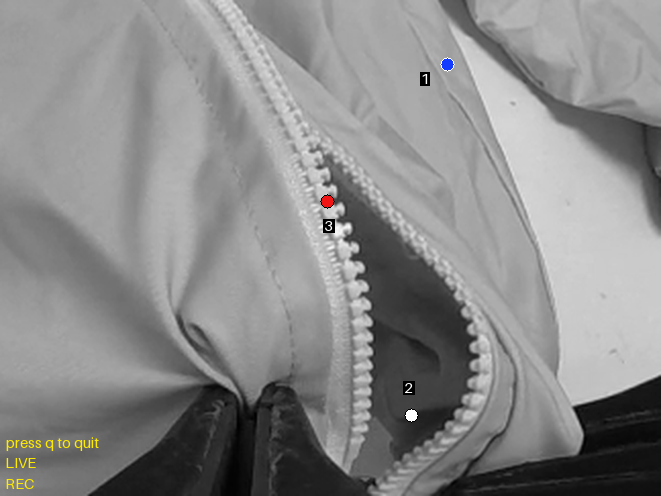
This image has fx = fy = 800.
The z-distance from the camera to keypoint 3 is 15.1 cm.
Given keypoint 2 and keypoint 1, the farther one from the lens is keypoint 1.
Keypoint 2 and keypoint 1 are 32.3 cm apart.
